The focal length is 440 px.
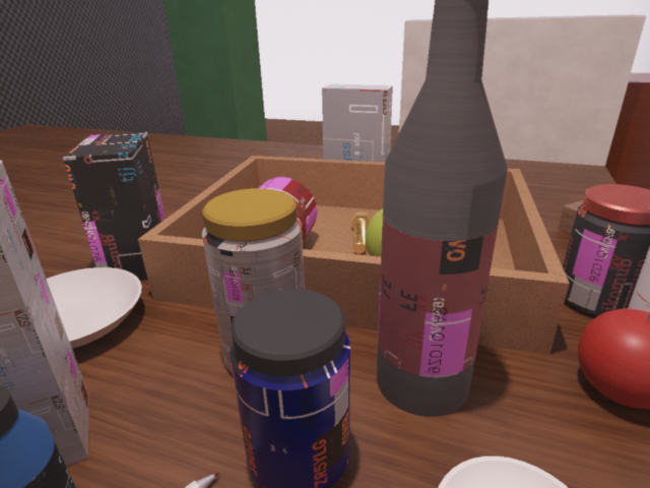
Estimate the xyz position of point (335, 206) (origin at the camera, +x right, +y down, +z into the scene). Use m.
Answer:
(0.017, -0.058, 0.695)

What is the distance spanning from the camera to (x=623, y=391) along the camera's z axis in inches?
12.41

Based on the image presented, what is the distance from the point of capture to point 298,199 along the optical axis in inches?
20.81

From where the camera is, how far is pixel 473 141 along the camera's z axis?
0.248 m

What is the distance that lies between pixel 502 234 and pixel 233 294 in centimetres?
41.2

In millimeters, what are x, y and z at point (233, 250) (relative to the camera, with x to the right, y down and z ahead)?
(-64, 5, 309)

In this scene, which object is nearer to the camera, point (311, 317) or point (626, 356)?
point (311, 317)

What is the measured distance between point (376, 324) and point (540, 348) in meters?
0.146

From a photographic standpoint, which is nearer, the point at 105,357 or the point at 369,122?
the point at 105,357

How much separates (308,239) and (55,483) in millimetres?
400

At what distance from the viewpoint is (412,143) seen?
25.9 centimetres

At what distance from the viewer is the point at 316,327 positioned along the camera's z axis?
0.806 ft

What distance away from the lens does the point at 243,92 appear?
211.4 cm

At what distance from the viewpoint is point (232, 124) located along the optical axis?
83.17 inches

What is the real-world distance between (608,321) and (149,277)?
0.423 m

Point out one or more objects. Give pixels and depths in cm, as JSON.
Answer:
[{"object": "bolt", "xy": [360, 231], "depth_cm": 57.1}, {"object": "box", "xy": [356, 122], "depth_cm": 66.1}, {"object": "jar", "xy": [607, 248], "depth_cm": 40.0}]

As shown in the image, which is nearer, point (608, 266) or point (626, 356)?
point (626, 356)

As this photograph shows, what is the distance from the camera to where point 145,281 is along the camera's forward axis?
0.519m
